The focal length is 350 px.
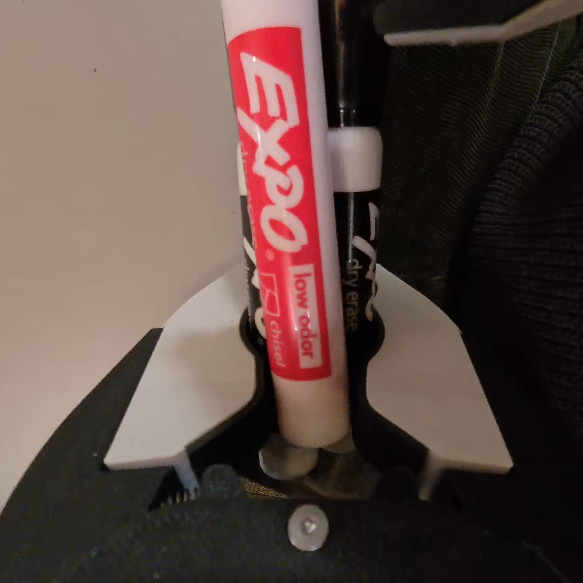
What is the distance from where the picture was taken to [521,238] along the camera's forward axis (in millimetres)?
155

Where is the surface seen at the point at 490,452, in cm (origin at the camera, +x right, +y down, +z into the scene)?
(3.7, 3.0, 6.2)

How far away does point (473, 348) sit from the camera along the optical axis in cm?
8.5

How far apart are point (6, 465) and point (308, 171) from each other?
17.8 centimetres

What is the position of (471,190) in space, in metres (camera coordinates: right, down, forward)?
(0.106, -0.059, 0.196)

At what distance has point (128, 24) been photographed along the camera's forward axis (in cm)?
12.7

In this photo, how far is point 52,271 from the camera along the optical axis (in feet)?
0.46

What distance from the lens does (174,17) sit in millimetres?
128

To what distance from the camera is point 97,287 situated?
14.4cm

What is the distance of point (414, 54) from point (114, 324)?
0.684 ft

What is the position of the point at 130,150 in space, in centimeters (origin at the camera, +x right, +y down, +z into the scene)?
(-6.0, -5.3, 13.5)

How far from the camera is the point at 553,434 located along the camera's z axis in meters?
0.06

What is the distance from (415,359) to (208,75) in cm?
12.5

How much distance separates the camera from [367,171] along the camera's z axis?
0.08 metres

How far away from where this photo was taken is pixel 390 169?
200 millimetres

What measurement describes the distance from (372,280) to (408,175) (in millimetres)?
141
